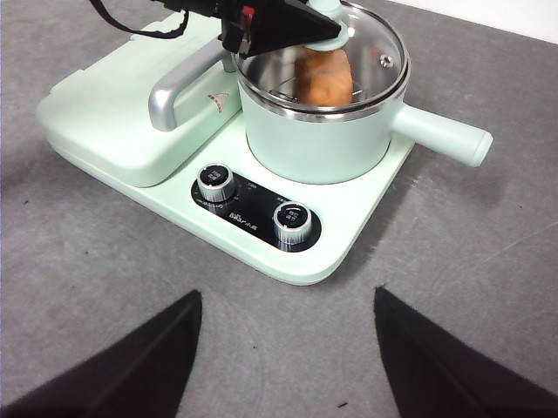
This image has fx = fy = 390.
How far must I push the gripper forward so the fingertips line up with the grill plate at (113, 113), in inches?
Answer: ~11.8 in
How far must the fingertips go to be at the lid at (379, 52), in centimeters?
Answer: ~30.7 cm
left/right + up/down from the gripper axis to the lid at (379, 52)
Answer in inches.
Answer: 3.4 in right / 2.9 in up
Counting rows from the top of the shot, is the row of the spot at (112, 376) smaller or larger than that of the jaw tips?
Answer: larger
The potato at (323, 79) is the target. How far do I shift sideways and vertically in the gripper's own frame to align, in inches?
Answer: 1.3 in right / 2.0 in up
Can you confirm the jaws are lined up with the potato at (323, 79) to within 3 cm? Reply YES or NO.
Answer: NO
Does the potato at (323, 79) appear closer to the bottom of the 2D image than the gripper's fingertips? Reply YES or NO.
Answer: NO
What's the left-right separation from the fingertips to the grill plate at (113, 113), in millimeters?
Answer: 173 mm left
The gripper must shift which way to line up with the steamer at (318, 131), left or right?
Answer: right
